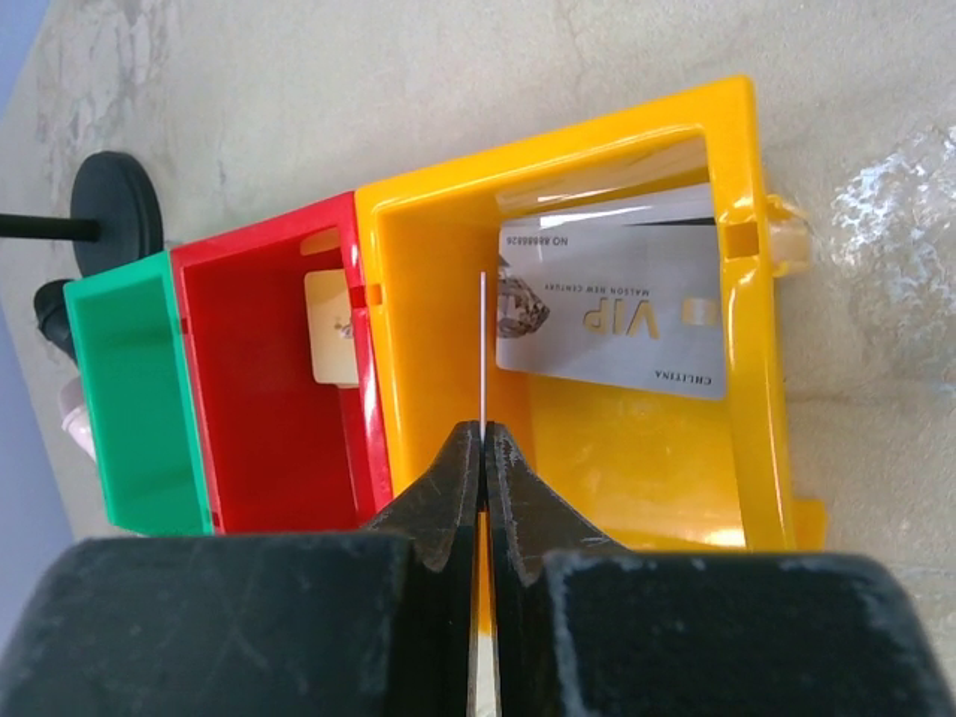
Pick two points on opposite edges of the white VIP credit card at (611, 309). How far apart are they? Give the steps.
Actual size ≈ 5.3 cm
Endpoints: (610, 384), (614, 225)
Size in pixels = √((614 − 610)² + (384 − 225)²) = 159 px
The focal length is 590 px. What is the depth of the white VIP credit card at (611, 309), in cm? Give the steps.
Distance from the camera = focal length × actual size / size in pixels = 590 × 5.3 / 159 = 19.7 cm
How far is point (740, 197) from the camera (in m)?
0.124
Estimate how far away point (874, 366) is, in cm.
18.0
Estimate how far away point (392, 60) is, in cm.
26.9
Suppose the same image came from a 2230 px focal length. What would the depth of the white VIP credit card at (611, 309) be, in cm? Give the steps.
Distance from the camera = focal length × actual size / size in pixels = 2230 × 5.3 / 159 = 74.3 cm
